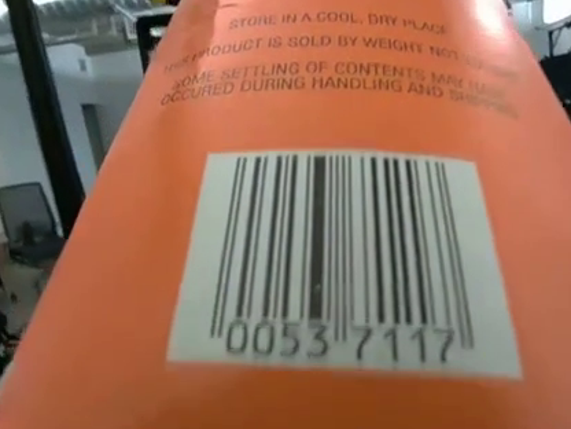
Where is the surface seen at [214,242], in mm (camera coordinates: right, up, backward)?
(-10, -4, -61)

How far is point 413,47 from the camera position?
7.6cm

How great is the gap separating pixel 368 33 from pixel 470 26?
0.075ft

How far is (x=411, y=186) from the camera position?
0.063 meters

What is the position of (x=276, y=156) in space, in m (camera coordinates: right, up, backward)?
(-0.001, 0.009, -0.066)

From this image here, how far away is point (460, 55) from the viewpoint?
0.256 ft

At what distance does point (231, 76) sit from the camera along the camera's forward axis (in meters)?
0.074

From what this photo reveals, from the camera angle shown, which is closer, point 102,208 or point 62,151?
point 102,208

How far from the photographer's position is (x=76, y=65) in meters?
4.791

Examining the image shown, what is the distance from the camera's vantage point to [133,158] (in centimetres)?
7.3

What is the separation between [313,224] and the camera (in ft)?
0.200

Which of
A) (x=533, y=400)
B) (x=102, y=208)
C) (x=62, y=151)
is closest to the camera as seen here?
(x=533, y=400)

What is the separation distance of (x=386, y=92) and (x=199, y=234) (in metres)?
0.036

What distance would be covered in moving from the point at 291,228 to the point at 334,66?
0.029 metres

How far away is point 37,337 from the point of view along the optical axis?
0.196ft

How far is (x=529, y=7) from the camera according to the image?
15.009 feet

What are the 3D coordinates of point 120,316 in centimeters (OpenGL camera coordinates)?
(-2.1, -1.3, -5.6)

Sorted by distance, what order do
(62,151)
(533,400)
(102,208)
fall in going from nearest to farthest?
1. (533,400)
2. (102,208)
3. (62,151)

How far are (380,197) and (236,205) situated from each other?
20 mm

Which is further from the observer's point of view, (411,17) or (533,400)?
(411,17)

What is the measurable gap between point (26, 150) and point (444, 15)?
5.311 m

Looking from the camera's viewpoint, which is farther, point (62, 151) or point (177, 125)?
point (62, 151)

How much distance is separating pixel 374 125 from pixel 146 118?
38 millimetres
